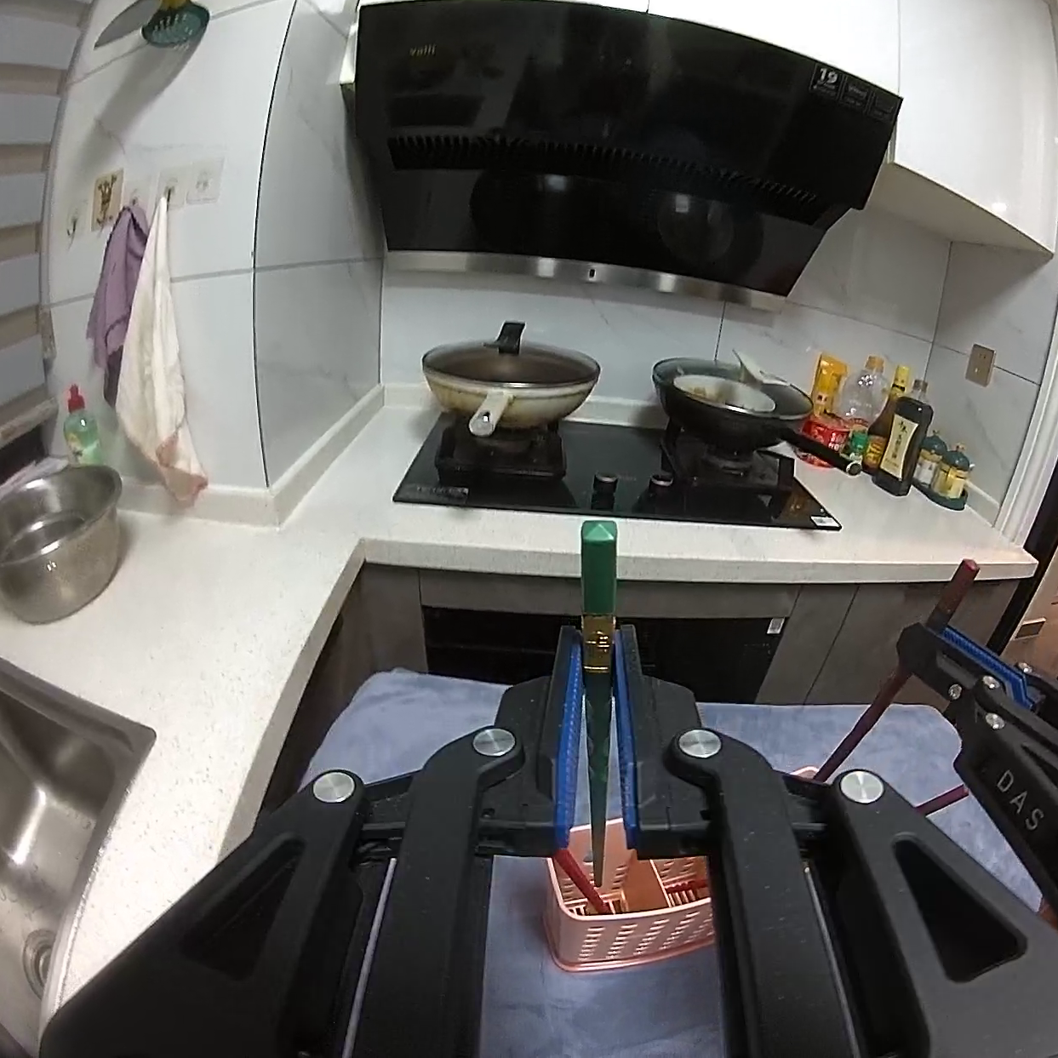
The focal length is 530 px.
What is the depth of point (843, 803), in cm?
6.1
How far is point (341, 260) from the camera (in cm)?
78.5
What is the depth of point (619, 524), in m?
0.797
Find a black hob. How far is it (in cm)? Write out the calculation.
Pixel: (569, 468)
Edges: (415, 456), (797, 481)
Size in pixels = √((797 - 415)² + (481 - 456)²) = 383 px
Actual size ≈ 72.2 cm
Depth = focal length × actual size / size in pixels = 530 × 72.2 / 383 = 99.9 cm
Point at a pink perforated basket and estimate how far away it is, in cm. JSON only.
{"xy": [626, 936], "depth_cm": 23.7}
